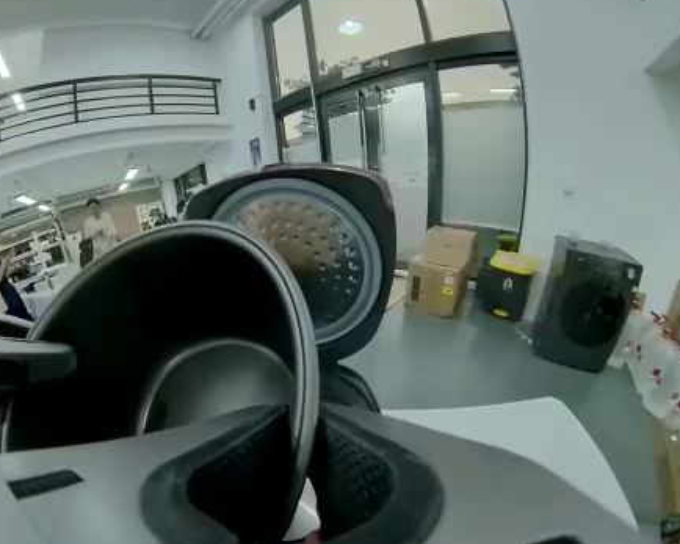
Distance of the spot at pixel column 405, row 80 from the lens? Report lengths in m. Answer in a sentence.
In camera coordinates, the spot at pixel column 405, row 80 has a depth of 2.35 m.

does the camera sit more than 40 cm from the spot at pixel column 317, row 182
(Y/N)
N

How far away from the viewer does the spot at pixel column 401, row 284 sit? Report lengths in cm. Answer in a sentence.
From where the picture was taken, the spot at pixel column 401, row 284 is about 280 cm away.

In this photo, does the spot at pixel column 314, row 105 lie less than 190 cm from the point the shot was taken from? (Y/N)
N

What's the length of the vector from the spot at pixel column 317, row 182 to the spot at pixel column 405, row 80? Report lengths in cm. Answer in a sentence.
The actual distance between the spot at pixel column 317, row 182 and the spot at pixel column 405, row 80 is close to 310 cm.

